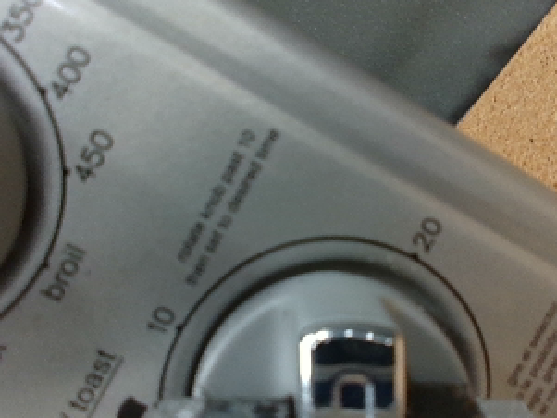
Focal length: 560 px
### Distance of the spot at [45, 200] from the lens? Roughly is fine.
approx. 3 in

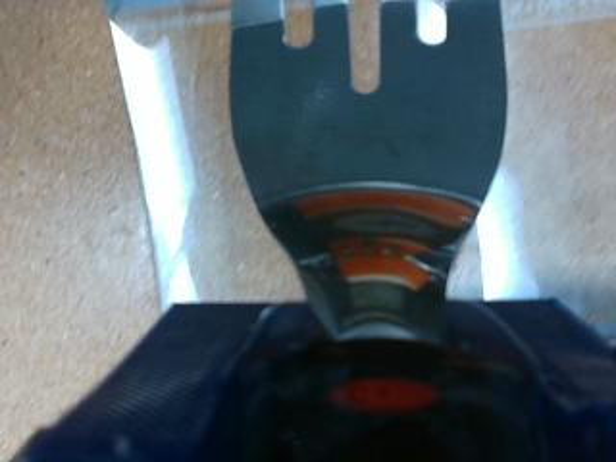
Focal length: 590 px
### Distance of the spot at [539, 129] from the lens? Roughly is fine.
approx. 10 in

